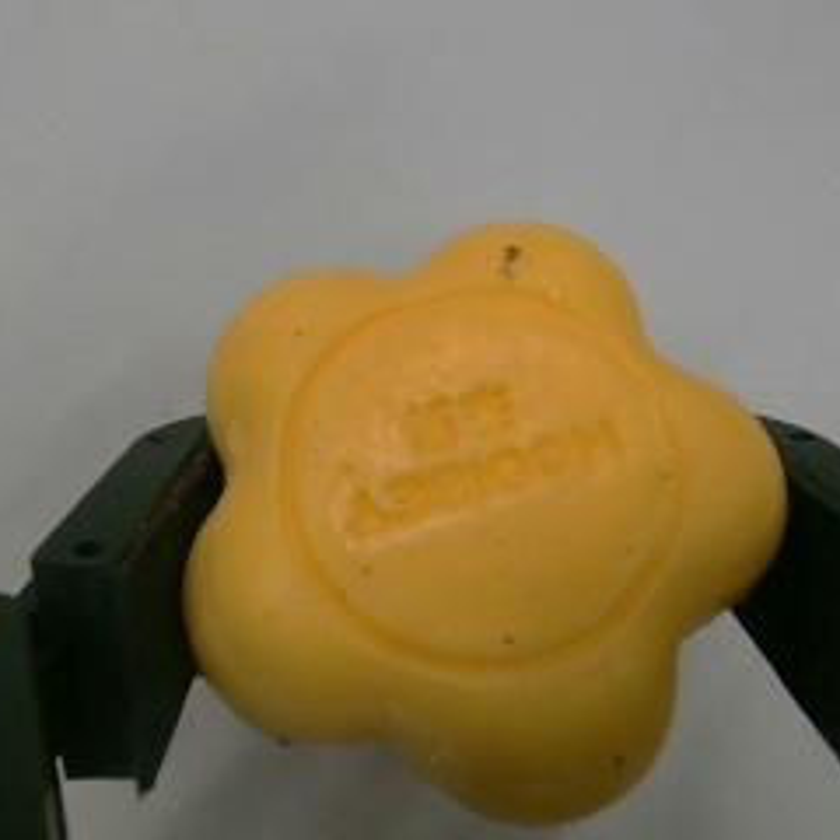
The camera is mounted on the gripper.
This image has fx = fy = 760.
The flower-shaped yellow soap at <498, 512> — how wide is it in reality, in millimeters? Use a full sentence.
A grasp on the flower-shaped yellow soap at <498, 512> requires a jaw opening of about 55 millimeters.
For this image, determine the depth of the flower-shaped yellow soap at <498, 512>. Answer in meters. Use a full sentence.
The estimated depth of the flower-shaped yellow soap at <498, 512> from the camera is 0.066 meters.
